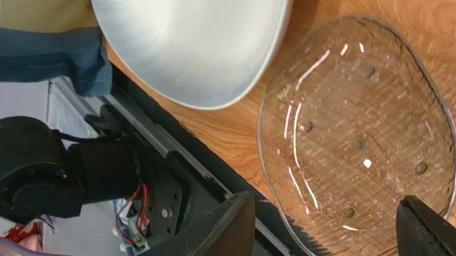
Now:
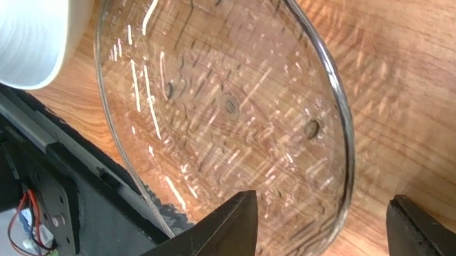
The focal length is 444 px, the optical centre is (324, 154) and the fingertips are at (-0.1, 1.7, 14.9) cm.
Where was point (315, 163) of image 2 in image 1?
[418, 192]
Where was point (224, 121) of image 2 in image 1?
[351, 154]
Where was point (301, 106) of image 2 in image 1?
[415, 151]
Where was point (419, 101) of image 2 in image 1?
out of view
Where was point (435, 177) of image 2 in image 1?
out of view
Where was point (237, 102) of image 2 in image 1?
[366, 143]
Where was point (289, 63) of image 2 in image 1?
[414, 123]
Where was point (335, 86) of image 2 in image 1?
[451, 140]
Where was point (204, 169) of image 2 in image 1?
[324, 186]
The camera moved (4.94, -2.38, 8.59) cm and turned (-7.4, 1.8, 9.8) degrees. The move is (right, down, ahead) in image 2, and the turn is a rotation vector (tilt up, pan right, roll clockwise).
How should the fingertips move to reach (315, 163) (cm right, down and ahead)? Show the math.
In image 1: (418, 192)
Lens distortion: small
With the camera's turn undone = (418, 192) rotated by (7.4, -1.8, -9.8) degrees = (404, 120)
Disparity in x = 404 − 315 = 89 px
Pixels from centre = 404 − 324 = 80 px
Depth = (focal length × move right − pixels from centre × move ahead) / disparity = (444 × 4.94 − 80 × 8.59) / 89 = (2193.36 − 687.2) / 89 = 1506.16 / 89 = 16.9 cm
Right of the camera = (x − centre x) × depth / focal length = (315 − 324) × 16.9 / 444 = -0.3 cm
Down from the camera = (y − centre y) × depth / focal length = (163 − 154) × 16.9 / 444 = 0.3 cm
Offset = (right, down, depth) − fingertips = (-0.3, 0.3, 16.9) − (-0.1, 1.7, 14.9) = (-0.2, -1.4, 2.0) cm
Between the fingers? no
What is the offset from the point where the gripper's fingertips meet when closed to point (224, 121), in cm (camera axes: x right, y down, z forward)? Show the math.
In image 1: (351, 154)
Lens distortion: small
With the camera's turn undone = (351, 154) rotated by (7.4, -1.8, -9.8) degrees = (332, 93)
Disparity in x = 332 − 224 = 108 px
Pixels from centre = 332 − 324 = 8 px
Depth = (focal length × move right − pixels from centre × move ahead) / disparity = (444 × 4.94 − 8 × 8.59) / 108 = (2193.36 − 68.72) / 108 = 2124.64 / 108 = 19.7 cm
Right of the camera = (x − centre x) × depth / focal length = (224 − 324) × 19.7 / 444 = -4.4 cm
Down from the camera = (y − centre y) × depth / focal length = (121 − 154) × 19.7 / 444 = -1.5 cm
Offset = (right, down, depth) − fingertips = (-4.4, -1.5, 19.7) − (-0.1, 1.7, 14.9) = (-4.3, -3.2, 4.8) cm
Between the fingers? no
